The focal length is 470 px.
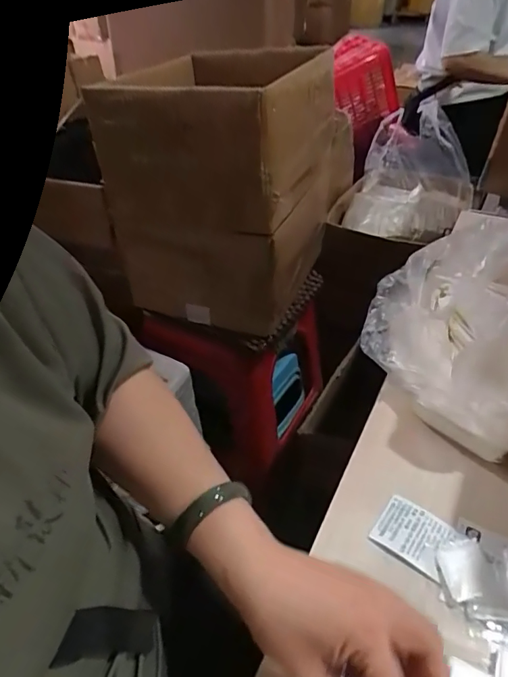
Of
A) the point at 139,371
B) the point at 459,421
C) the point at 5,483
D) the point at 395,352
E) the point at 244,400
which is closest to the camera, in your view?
the point at 5,483

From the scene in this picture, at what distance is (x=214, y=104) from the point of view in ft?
2.02

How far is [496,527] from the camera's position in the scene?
0.40 metres

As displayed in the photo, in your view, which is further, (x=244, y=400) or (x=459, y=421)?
(x=244, y=400)

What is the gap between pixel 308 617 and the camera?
0.953 ft

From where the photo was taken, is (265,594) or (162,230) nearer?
(265,594)

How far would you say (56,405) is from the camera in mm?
271

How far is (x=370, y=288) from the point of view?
102.9 centimetres

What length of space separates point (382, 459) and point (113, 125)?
639mm

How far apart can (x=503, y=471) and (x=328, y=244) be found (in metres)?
0.67

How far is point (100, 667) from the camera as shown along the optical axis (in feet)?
0.93

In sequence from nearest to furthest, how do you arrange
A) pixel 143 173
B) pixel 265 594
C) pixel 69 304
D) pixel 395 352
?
1. pixel 265 594
2. pixel 69 304
3. pixel 395 352
4. pixel 143 173

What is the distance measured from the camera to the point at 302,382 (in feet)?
3.70

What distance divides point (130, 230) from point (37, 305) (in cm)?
52.4

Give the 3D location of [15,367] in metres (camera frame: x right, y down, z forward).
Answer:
(-0.127, 0.016, 0.248)

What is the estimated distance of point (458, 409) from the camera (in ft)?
1.49

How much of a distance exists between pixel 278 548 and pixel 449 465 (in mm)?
213

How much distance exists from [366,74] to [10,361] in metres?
2.04

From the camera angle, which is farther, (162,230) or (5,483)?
(162,230)

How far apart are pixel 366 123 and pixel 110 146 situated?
1557mm

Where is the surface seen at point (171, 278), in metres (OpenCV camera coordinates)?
(-0.149, -0.107, 0.837)

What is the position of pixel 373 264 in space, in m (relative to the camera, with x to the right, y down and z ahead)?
(0.252, -0.156, 0.984)

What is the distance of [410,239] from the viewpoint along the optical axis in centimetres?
94.8
